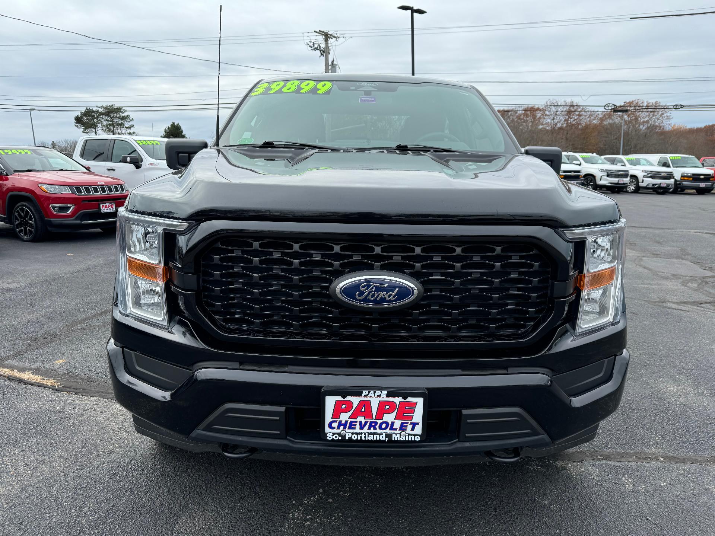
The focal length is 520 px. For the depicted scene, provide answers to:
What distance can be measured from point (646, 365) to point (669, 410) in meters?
0.71

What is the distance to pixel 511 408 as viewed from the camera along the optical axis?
169cm

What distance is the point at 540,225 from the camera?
5.49 ft

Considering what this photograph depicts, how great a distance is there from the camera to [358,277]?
1630 millimetres

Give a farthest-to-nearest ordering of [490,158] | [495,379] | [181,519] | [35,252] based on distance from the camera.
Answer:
[35,252]
[490,158]
[181,519]
[495,379]

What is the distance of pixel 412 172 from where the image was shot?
196 cm

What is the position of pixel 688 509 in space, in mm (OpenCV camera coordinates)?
(1323, 965, 2078)

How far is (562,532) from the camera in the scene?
6.38 feet

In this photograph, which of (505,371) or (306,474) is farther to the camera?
(306,474)

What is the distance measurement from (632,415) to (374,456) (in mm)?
1862

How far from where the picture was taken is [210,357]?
1.72m

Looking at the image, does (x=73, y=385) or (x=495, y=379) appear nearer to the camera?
(x=495, y=379)

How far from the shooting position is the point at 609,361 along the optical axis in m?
1.86

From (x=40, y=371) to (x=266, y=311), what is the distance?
2427mm

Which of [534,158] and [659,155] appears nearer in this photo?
[534,158]

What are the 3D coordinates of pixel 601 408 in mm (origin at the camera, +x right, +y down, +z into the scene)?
(861, 495, 1838)

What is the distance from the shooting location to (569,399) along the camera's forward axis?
176cm

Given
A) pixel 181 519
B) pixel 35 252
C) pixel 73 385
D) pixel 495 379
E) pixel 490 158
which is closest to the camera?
pixel 495 379

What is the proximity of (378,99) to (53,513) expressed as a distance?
265 cm

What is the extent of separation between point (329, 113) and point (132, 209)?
1524 mm

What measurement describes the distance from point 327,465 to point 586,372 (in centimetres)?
106

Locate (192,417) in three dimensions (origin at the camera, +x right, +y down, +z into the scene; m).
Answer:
(-0.55, 0.50, 1.74)

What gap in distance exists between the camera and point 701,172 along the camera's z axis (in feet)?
79.0
